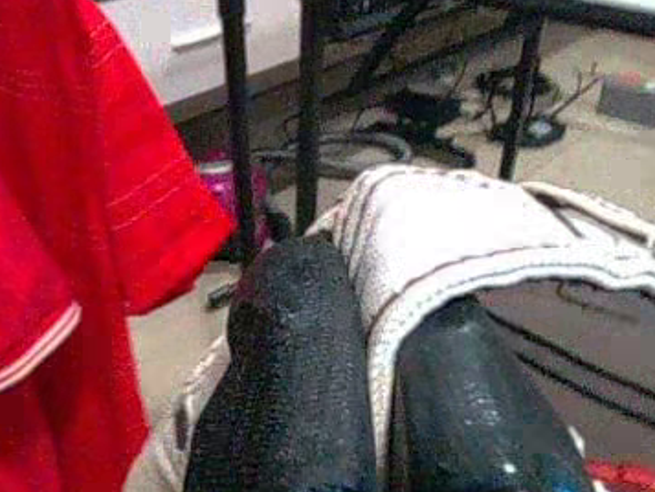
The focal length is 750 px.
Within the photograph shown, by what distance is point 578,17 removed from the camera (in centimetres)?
63.8

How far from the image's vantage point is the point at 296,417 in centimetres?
6.1

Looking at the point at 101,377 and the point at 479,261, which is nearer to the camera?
the point at 479,261

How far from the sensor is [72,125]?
1.383 feet

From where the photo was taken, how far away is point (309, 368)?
0.212ft

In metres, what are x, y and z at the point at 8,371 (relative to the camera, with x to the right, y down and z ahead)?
(-0.177, 0.070, 0.407)

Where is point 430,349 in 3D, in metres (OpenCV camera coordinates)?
(0.009, 0.009, 0.068)

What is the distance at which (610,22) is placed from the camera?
2.047 ft

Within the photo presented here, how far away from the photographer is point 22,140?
443 mm

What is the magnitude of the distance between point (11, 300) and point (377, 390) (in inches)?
14.78

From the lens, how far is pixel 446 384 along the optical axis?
6.4 cm

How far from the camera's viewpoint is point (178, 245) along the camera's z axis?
443 millimetres

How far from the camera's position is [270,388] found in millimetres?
63

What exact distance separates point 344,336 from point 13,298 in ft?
1.228

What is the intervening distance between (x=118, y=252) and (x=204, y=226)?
55mm

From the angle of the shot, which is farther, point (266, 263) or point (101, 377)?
point (101, 377)

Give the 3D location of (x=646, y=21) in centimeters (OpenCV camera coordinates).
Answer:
(25.6, -18.1, 60.4)

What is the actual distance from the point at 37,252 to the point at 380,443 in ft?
1.260

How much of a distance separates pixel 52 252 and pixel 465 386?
1.473ft
